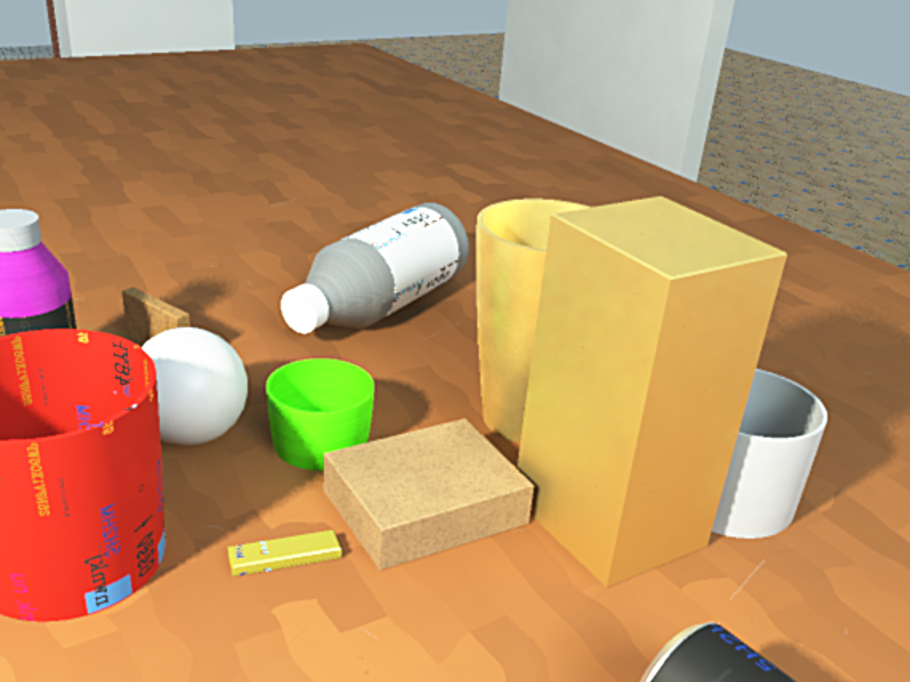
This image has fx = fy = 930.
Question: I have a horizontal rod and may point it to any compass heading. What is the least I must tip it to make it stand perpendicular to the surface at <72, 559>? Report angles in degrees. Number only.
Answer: 3

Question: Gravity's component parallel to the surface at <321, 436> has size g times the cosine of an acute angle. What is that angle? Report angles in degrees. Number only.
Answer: 3

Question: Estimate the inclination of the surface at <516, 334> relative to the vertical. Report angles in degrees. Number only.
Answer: 7

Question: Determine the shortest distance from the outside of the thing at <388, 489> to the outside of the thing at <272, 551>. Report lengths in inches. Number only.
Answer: 0.4

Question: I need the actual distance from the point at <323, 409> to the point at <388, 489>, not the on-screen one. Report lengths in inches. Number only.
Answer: 4.5

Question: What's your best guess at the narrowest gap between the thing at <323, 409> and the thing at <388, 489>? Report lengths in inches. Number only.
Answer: 0.6

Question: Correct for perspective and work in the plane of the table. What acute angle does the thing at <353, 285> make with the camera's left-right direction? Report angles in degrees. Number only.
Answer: 58

